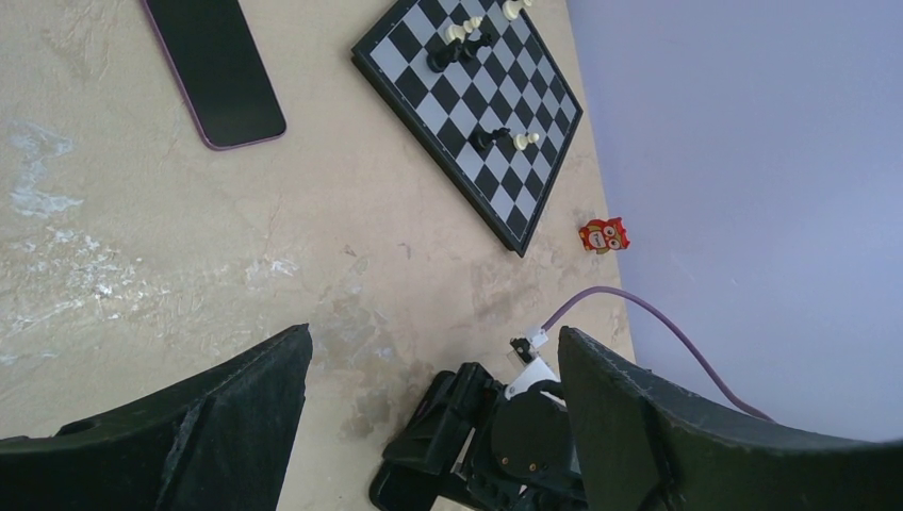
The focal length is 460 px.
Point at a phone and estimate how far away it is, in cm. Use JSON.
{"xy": [201, 26], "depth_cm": 35.2}
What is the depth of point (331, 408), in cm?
40.6
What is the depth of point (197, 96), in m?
0.345
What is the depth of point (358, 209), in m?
0.446
